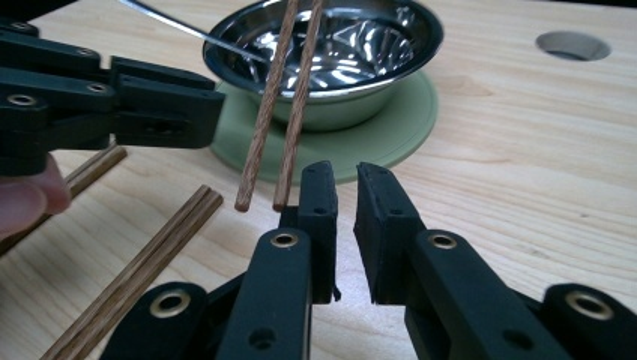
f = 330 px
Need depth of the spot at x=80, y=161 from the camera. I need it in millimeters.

The depth is 209 millimeters.

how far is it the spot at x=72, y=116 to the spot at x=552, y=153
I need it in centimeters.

roughly 22.0 centimeters

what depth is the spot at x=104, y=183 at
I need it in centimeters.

Estimated at 19.3 centimeters.

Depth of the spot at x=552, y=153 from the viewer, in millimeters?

I'd estimate 180 millimeters.

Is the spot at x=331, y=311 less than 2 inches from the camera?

no

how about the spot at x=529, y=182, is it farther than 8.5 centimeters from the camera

yes

